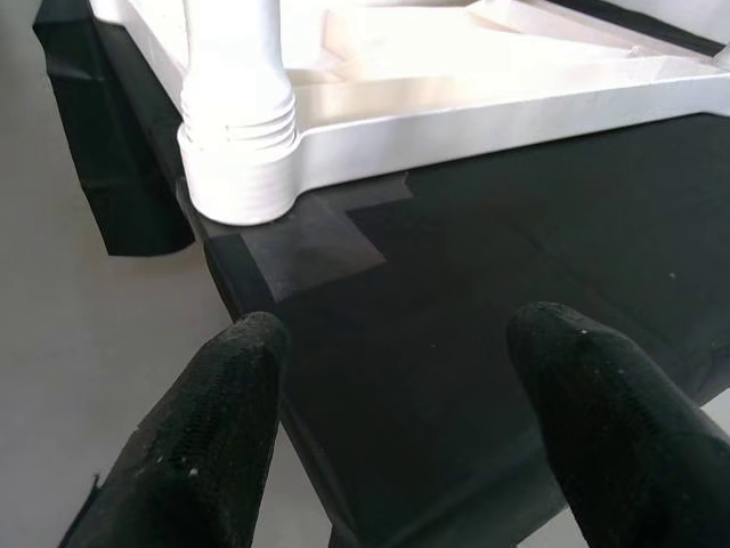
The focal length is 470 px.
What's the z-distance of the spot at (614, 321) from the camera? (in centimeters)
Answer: 21.5 centimeters
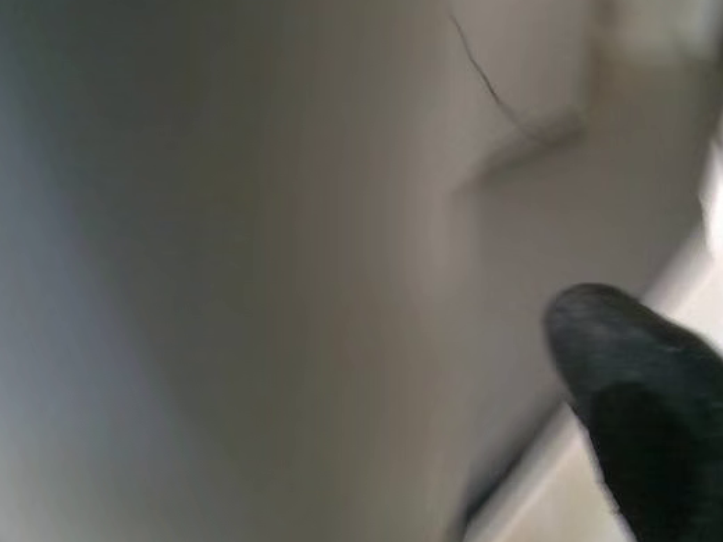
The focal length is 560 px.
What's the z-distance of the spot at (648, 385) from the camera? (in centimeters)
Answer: 7.0 centimeters
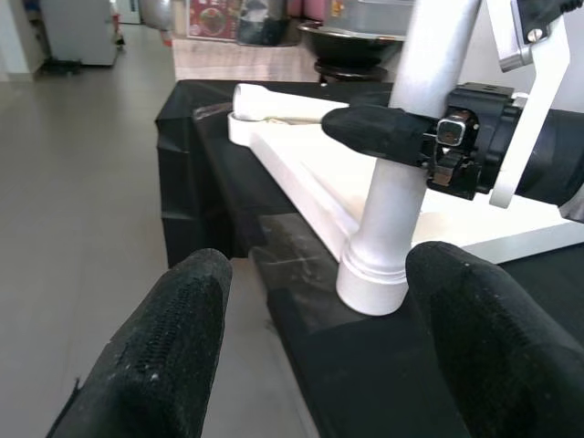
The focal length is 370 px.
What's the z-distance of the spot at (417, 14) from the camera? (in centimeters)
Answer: 18.3 centimeters
